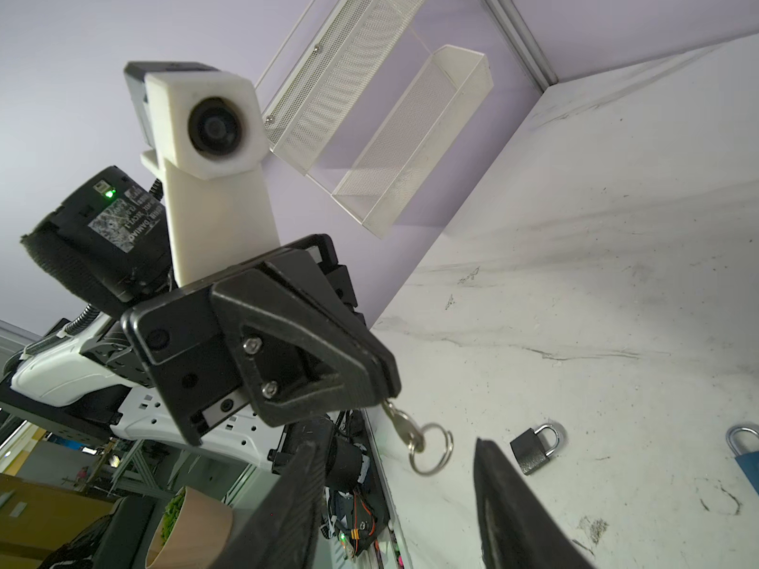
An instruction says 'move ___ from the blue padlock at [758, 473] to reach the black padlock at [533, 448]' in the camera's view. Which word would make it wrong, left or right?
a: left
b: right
b
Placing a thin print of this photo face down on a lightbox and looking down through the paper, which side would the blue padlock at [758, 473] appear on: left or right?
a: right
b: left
b
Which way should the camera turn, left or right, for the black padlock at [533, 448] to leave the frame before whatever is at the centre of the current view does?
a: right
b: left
b
